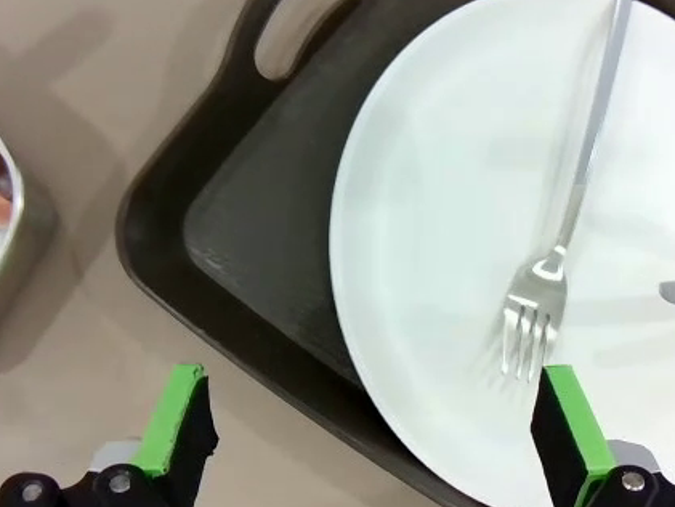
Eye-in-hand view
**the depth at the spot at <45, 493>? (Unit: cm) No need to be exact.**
9 centimeters

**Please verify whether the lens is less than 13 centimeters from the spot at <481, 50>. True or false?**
False

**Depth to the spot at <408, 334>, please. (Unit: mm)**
237 millimeters

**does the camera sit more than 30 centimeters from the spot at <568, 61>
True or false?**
False

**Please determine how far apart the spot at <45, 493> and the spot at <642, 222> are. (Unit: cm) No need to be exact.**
26 centimeters

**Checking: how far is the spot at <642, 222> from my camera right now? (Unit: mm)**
253 millimeters

